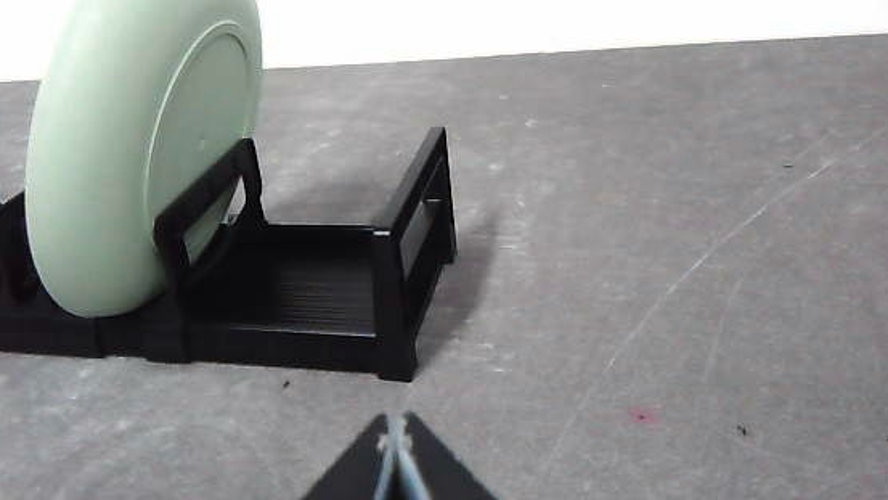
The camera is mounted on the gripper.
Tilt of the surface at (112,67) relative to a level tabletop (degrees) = 89
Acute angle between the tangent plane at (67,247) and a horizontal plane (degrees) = 68
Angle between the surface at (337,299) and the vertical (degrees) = 90
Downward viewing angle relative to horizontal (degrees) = 30
